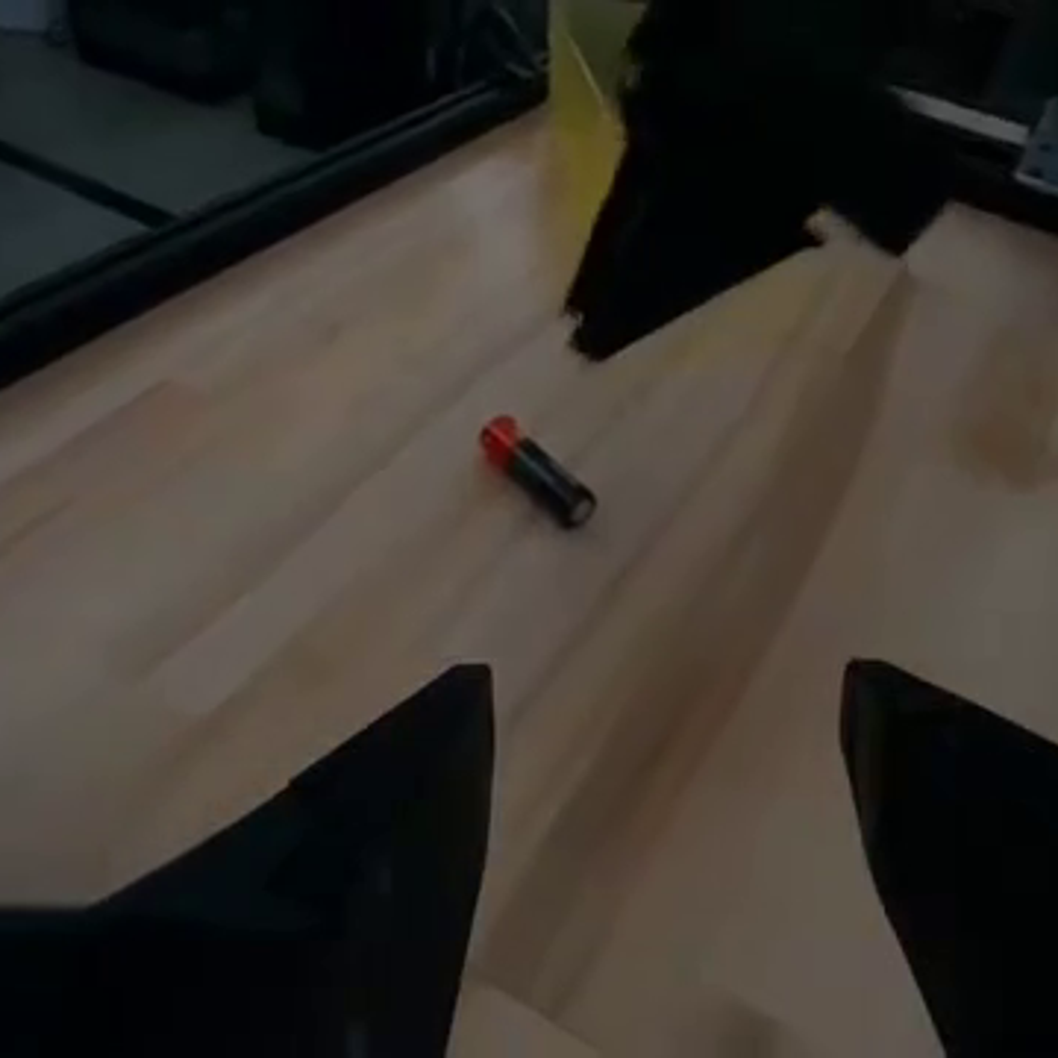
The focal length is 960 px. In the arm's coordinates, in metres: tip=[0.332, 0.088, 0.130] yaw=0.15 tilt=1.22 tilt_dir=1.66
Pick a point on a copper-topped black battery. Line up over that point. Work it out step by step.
Copper-topped black battery: pixel (524, 459)
Where the gripper would land: below the image
Offset right in the image ~ -0.013 m
Offset up in the image ~ 0.195 m
Image right, in the arm's axes = (cos(yaw), sin(yaw)) = (cos(0.15), sin(0.15)) = (0.989, 0.149)
Image up, in the arm's axes = (-sin(yaw), cos(yaw)) = (-0.149, 0.989)
Move = offset right * image right + offset up * image up = -0.013 * (0.989, 0.149) + 0.195 * (-0.149, 0.989) = (-0.042, 0.191) m
Goal = tip + move = (0.332, 0.088) + (-0.042, 0.191) = (0.290, 0.279) m
Distance to move = sqrt((-0.042)**2 + 0.191**2) = 0.196 m
Lined up before the move (within 0.02 m)? 0.196 >= 0.02, so no
